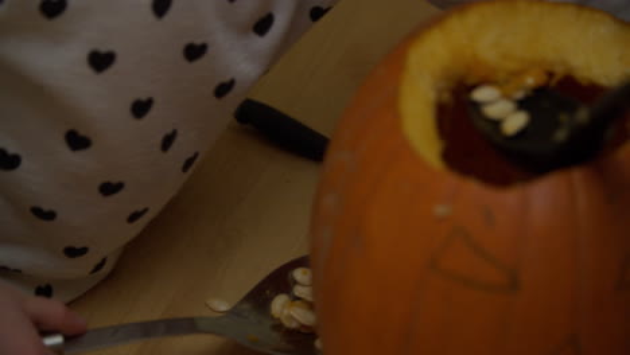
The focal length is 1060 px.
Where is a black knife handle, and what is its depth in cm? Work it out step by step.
Pixel: (283, 129)
Endpoints: (238, 106), (325, 152)
Span in pixels = √((325 − 238)² + (152 − 106)²) = 98 px
Real span ≈ 8.0 cm
Distance from the camera = focal length × real span ÷ span in pixels = 1060 × 8.0 ÷ 98 = 86.5 cm
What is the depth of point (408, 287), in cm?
57.8
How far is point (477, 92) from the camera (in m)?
0.596
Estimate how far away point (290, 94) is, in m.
0.920
